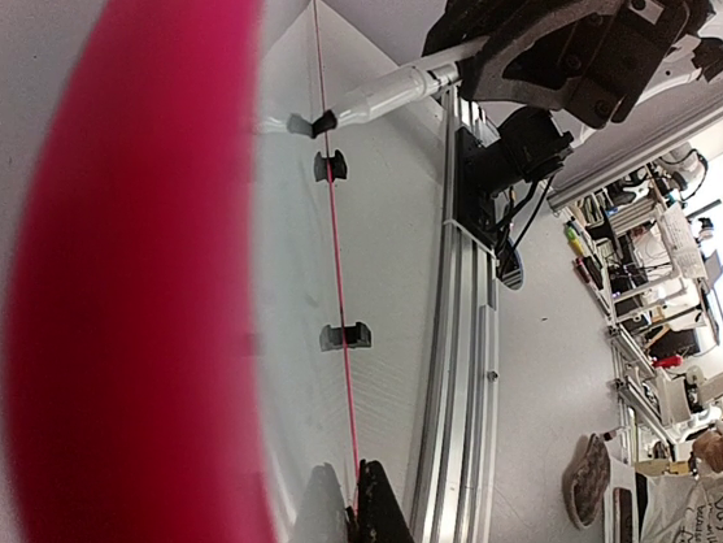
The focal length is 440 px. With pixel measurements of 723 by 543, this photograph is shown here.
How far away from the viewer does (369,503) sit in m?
0.077

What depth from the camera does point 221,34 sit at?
0.326 meters

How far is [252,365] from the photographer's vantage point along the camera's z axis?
0.263 metres

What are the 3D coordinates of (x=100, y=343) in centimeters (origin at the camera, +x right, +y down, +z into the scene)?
(-13.4, 3.8, 19.9)

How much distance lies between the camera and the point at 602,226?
142.9 cm

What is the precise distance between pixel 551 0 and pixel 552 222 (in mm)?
724

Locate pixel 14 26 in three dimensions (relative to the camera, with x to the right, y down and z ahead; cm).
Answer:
(-26.2, -18.2, 22.5)

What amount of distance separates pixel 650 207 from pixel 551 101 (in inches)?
109.24

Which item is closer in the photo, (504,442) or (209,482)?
(209,482)

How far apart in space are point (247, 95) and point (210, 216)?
0.418ft

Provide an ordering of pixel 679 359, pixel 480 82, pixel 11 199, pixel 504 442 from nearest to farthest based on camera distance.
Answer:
pixel 480 82 → pixel 11 199 → pixel 504 442 → pixel 679 359

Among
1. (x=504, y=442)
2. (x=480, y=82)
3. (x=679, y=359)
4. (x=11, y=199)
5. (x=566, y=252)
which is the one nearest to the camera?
(x=480, y=82)

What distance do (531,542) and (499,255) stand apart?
1.146 feet

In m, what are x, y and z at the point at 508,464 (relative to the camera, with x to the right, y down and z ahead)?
(0.150, 0.198, 0.408)

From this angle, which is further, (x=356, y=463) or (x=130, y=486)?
(x=356, y=463)

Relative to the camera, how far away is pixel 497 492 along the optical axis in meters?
0.381

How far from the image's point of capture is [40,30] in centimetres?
24.1

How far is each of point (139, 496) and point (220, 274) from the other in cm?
14.1

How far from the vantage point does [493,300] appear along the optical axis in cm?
49.8

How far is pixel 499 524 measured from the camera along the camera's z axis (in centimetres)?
36.7

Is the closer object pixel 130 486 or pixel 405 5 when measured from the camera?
pixel 130 486

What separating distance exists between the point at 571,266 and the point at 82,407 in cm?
78.0

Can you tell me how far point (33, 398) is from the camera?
0.576 feet
